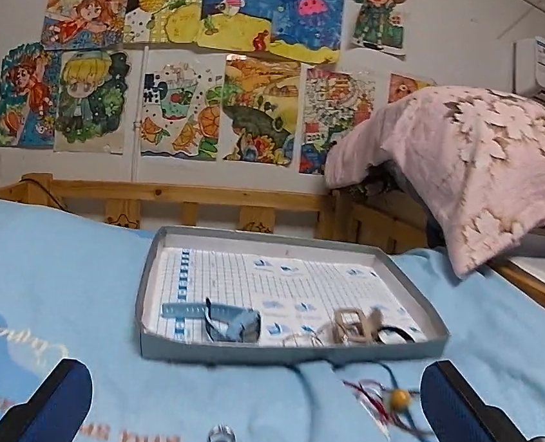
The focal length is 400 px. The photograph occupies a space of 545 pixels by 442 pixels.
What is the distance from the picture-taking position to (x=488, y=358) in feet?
1.235

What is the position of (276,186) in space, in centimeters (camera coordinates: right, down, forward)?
(1.2, -11.7, 136.0)

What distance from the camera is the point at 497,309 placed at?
1.539ft

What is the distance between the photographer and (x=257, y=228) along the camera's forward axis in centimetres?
131.9

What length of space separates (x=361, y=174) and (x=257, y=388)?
82.4 centimetres

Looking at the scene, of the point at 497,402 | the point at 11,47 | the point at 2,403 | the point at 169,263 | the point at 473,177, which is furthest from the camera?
the point at 11,47

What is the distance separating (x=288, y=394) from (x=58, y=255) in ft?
1.041

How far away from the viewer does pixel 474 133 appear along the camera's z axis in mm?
659

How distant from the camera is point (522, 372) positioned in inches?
12.96

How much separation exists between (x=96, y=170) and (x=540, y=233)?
1.290m

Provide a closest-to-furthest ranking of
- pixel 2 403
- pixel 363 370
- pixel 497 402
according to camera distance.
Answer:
pixel 2 403 → pixel 497 402 → pixel 363 370

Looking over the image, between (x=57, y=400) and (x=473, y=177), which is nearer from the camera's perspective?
(x=57, y=400)

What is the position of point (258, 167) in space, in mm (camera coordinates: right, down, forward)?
(-46, -181, 1337)

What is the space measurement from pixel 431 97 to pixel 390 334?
0.557 meters

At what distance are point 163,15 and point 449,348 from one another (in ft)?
4.152

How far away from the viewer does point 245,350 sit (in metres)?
0.364

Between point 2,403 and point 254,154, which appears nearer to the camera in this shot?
point 2,403

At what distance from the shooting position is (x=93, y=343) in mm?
347

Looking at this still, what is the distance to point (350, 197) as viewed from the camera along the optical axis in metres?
1.278

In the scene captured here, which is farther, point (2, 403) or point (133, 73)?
point (133, 73)

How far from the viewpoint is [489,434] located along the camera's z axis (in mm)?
68

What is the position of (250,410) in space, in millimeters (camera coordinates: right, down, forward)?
(-18, 157, 303)

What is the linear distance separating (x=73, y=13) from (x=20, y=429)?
1.444m
